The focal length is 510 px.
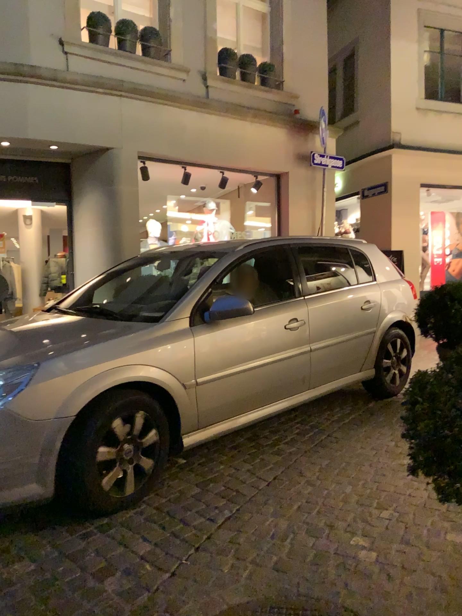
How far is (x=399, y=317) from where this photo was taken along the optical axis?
14.5 ft

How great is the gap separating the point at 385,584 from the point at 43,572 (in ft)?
4.52

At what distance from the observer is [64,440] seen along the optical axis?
95.7 inches

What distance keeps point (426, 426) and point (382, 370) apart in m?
3.26

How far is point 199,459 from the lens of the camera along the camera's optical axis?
10.6ft

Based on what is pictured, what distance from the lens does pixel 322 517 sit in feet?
8.15

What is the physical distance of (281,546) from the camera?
2244mm

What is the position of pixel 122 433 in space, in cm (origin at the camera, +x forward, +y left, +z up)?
(262, 55, -68)

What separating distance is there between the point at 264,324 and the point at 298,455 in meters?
0.86

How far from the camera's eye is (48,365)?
8.05ft

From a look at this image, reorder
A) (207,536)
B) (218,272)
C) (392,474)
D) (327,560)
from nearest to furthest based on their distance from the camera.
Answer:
(327,560) < (207,536) < (392,474) < (218,272)

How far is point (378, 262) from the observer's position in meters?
4.87

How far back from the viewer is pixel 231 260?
3350 millimetres

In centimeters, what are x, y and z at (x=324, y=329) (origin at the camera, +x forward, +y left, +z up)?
(382, -71, -21)

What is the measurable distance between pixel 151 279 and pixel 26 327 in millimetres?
902

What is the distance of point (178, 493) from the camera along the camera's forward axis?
2775 mm

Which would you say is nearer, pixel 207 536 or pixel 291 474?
pixel 207 536

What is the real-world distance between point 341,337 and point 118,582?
8.08ft

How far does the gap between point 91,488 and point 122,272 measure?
1844 millimetres

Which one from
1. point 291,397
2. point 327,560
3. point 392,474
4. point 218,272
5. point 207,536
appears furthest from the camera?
point 291,397

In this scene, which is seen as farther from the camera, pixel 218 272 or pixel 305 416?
pixel 305 416

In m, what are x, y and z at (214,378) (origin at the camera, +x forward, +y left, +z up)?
(3.06, 0.09, -0.46)

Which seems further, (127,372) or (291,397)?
(291,397)
